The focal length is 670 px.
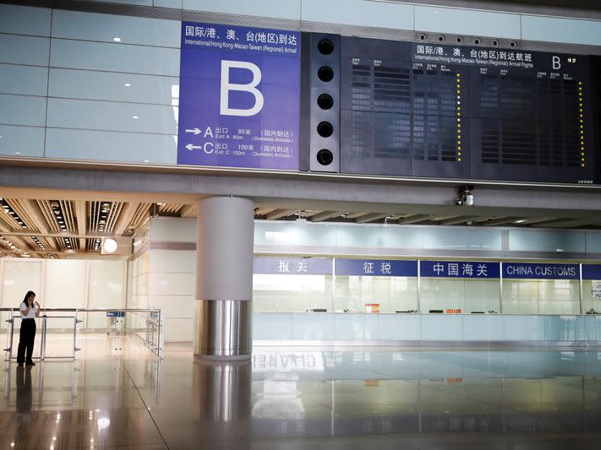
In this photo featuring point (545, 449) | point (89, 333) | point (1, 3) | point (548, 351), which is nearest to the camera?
point (545, 449)

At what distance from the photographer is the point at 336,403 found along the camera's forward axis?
7.63m

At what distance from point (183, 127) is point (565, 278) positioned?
14066 mm

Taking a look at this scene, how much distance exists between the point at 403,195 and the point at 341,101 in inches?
97.6

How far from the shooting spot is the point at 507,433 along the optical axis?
5.89 metres

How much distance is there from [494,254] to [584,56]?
7.80 meters

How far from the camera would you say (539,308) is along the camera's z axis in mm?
20935

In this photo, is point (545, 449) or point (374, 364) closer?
point (545, 449)

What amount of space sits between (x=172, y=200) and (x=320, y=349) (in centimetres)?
690

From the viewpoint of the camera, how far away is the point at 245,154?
12.9m

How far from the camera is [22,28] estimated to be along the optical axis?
12290mm

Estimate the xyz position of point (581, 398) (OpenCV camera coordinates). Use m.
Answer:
(3.50, 2.17, 8.28)

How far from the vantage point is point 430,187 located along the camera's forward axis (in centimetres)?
1419

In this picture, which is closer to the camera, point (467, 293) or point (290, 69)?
point (290, 69)

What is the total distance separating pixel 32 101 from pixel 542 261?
50.8 ft

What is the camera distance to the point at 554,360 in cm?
1481

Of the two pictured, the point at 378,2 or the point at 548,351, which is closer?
the point at 378,2

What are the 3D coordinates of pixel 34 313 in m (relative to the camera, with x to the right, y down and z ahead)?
(-4.97, 1.66, 12.49)

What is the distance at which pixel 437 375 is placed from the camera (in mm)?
11140

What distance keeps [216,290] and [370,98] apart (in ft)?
16.2

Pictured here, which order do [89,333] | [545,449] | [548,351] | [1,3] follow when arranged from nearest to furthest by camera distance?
[545,449] < [1,3] < [548,351] < [89,333]

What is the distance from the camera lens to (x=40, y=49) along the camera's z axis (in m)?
12.3

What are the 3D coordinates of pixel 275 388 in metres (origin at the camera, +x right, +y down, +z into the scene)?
(-0.33, 2.21, 8.98)
